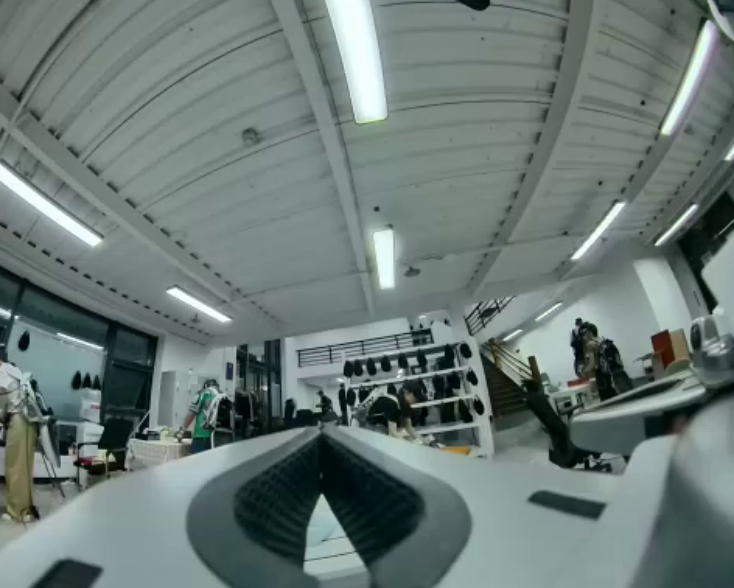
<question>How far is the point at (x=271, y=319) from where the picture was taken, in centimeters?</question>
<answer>~415.2 cm</answer>
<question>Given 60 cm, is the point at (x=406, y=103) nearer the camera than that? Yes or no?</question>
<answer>no</answer>
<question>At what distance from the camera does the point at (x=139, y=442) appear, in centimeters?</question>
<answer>~151.2 cm</answer>
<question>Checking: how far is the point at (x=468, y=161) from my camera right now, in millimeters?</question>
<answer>~1977 mm</answer>
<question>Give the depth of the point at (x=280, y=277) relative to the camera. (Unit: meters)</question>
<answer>~3.042 m</answer>
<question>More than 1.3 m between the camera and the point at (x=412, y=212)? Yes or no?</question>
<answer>yes</answer>
